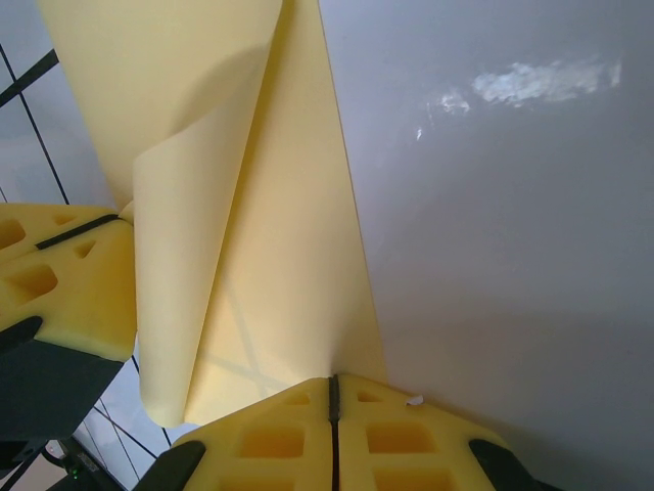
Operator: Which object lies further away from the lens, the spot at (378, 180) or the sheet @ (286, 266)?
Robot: sheet @ (286, 266)
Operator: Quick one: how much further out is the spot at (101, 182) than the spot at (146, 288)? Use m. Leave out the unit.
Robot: 0.040
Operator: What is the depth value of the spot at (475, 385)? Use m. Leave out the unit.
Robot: 0.069
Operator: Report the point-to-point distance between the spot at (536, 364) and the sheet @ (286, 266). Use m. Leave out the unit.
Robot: 0.052
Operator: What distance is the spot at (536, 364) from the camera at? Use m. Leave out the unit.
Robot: 0.060
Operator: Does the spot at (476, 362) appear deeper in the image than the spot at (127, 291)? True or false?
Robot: false
